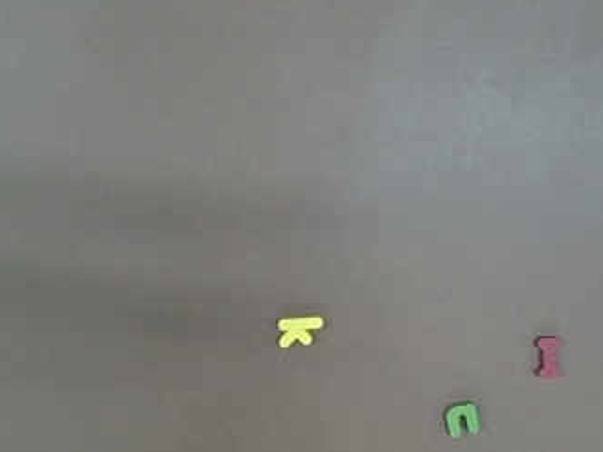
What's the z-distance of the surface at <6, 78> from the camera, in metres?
0.54 m
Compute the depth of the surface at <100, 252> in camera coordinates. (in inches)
22 in
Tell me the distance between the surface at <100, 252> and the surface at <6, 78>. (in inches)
6 in
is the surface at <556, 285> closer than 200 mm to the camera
no
